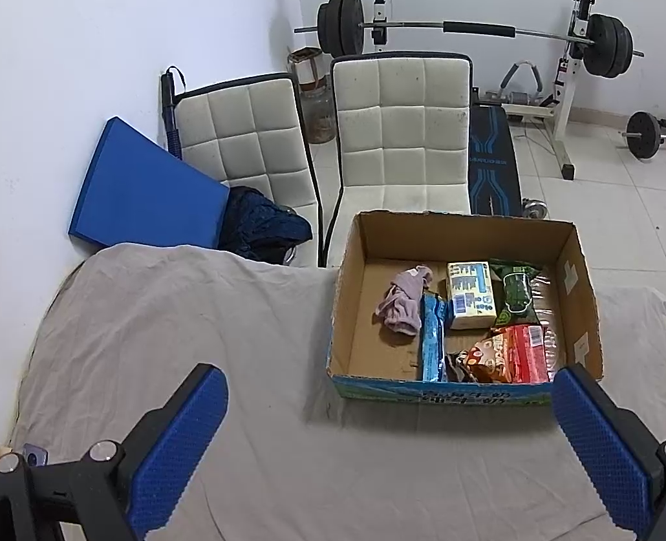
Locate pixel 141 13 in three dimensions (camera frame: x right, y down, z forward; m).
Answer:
(-0.479, -0.578, 0.708)

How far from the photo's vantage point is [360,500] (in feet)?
1.33

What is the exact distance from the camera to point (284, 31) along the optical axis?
1.55 meters

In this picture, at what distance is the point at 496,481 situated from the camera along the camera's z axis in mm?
390

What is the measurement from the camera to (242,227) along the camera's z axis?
989 millimetres

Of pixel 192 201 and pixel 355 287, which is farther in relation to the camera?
pixel 192 201

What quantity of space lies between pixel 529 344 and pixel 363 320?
0.23 m

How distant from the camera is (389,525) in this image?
0.38 metres

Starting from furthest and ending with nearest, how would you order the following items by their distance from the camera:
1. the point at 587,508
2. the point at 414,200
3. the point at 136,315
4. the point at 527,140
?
the point at 527,140, the point at 414,200, the point at 136,315, the point at 587,508

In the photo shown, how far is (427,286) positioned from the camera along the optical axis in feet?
1.81

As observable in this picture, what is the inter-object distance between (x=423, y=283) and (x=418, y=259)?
0.205ft

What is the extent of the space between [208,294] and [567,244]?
0.55 metres

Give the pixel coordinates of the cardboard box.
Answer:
(417,240)

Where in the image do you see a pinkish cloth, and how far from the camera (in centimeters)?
[403,305], 49.9 centimeters

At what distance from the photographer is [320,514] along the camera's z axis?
1.316 ft

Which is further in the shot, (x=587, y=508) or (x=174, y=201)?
(x=174, y=201)

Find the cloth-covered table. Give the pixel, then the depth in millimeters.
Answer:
(190, 340), 564 millimeters

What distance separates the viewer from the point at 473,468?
15.98 inches

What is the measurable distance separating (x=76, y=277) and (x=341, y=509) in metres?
0.59

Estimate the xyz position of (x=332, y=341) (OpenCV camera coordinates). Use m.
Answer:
(-0.002, 0.077, 0.430)
